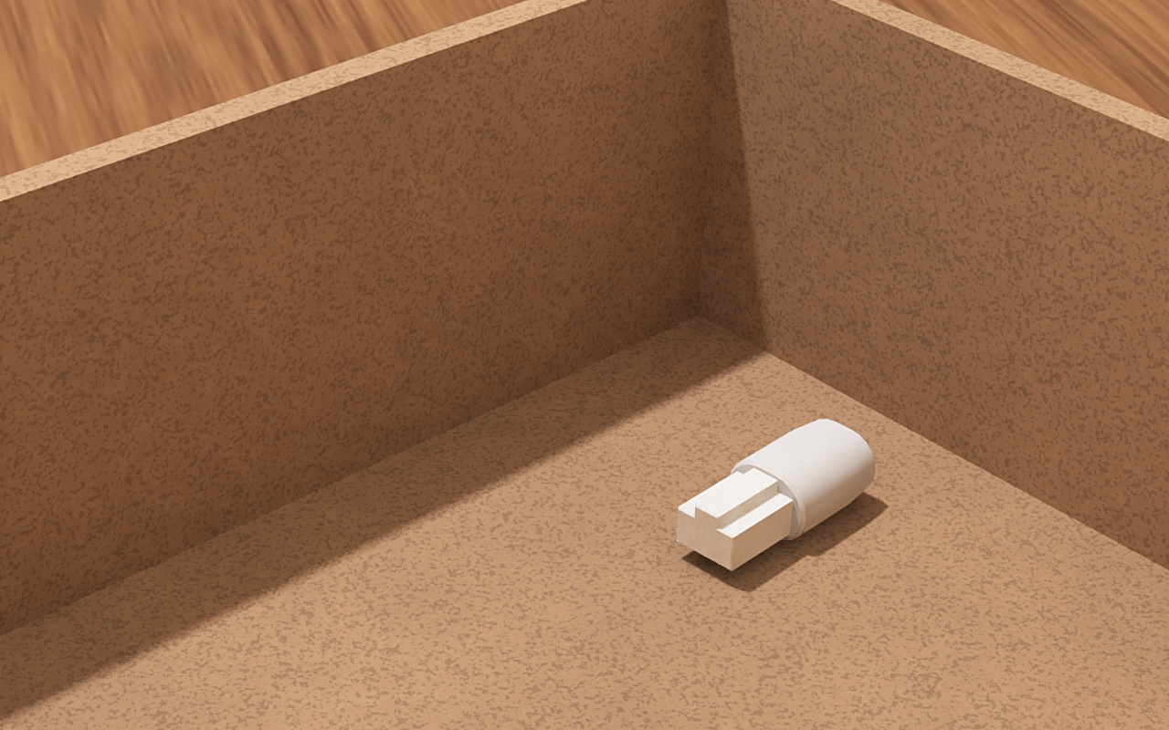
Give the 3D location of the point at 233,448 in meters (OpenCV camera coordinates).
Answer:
(-0.056, 0.013, 0.408)

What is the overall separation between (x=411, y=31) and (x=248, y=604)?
227 mm

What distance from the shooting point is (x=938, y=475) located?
435 millimetres

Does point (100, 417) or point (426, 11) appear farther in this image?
point (426, 11)

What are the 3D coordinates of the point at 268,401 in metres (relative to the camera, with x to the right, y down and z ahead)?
(-0.050, 0.006, 0.410)

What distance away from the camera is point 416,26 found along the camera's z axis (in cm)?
59.7

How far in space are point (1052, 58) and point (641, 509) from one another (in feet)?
0.710

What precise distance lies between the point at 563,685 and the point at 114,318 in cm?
8.6

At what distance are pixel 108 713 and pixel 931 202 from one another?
0.515 ft

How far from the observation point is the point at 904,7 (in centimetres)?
61.5

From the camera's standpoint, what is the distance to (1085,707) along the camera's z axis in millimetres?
383

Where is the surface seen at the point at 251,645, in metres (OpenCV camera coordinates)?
(-0.051, 0.043, 0.390)

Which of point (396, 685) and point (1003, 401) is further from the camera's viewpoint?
point (1003, 401)

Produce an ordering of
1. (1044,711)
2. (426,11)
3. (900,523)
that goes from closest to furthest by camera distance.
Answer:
(1044,711), (900,523), (426,11)

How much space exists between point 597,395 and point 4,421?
0.118 meters

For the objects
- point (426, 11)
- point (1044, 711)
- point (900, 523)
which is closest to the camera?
point (1044, 711)

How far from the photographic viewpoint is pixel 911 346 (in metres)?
0.440

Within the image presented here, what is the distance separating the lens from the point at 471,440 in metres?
0.440

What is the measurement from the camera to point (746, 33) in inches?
17.47

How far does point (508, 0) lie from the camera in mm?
612

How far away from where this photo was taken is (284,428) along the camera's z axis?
0.414 metres

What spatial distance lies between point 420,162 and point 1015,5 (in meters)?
0.250
